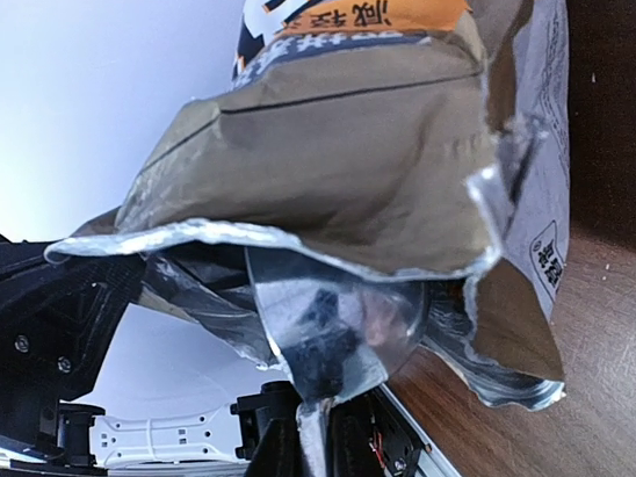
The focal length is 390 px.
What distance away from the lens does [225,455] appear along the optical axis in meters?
0.35

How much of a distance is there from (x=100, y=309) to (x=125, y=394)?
1.871 ft

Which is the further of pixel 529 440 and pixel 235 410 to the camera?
pixel 235 410

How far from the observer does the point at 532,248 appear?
0.395 ft

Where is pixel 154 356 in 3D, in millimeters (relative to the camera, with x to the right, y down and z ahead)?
(-263, 194, 584)

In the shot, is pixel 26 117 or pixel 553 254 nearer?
pixel 553 254

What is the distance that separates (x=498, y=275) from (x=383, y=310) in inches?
1.39

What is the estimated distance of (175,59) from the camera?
476mm

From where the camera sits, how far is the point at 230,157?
0.07 m

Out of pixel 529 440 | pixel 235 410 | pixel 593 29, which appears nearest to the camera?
pixel 593 29

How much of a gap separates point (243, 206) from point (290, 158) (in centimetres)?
1.2

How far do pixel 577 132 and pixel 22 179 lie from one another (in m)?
0.63

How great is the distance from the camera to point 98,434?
36.3 centimetres

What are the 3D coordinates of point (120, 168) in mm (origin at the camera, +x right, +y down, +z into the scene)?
(-275, -95, 495)

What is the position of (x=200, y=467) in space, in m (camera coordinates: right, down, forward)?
(-0.204, 0.405, 0.593)

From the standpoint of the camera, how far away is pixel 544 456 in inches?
7.43

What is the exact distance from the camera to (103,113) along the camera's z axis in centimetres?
46.6

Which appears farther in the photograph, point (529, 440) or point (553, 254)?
point (529, 440)

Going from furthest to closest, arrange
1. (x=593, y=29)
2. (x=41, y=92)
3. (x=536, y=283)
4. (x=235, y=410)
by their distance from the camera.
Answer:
(x=41, y=92) → (x=235, y=410) → (x=593, y=29) → (x=536, y=283)

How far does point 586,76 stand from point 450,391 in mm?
249

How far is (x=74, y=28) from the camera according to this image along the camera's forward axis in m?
0.42

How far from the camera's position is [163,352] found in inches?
23.09

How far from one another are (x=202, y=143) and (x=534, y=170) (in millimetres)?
98
